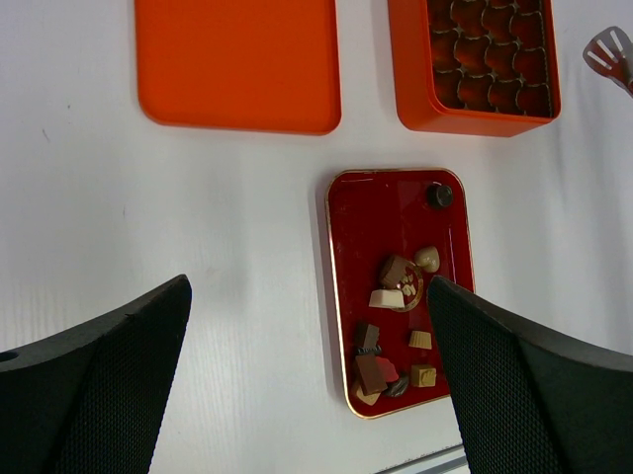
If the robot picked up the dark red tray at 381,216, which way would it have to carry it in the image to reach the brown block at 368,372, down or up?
down

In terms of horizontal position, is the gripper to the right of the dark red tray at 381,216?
no

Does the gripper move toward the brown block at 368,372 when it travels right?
yes

